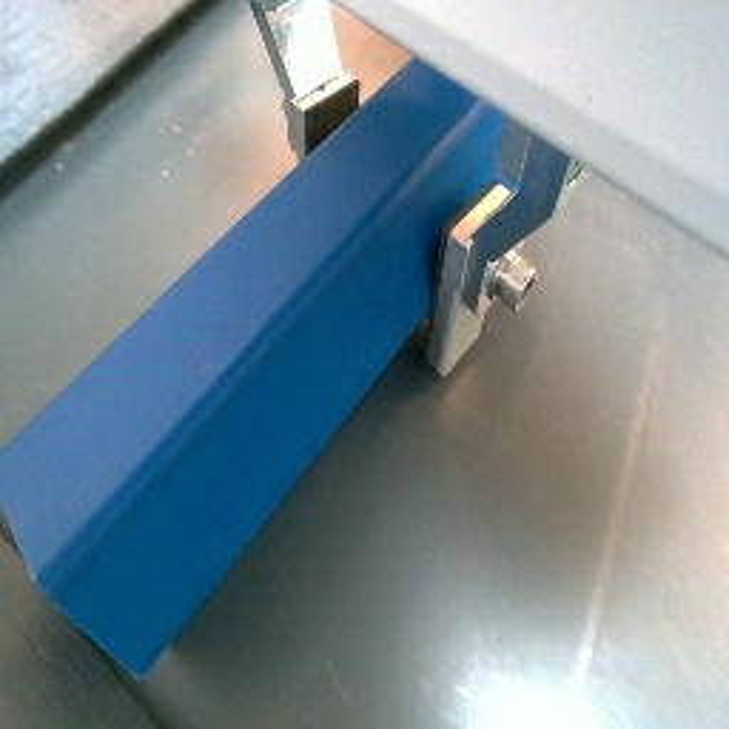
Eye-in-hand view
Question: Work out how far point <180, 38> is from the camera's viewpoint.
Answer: approximately 24.2 centimeters

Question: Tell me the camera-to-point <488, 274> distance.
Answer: approximately 12.5 centimeters

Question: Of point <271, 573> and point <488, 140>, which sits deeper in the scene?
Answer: point <488, 140>

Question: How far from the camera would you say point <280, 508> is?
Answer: approximately 12.6 centimeters

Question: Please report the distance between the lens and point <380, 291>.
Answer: approximately 12.7 centimeters

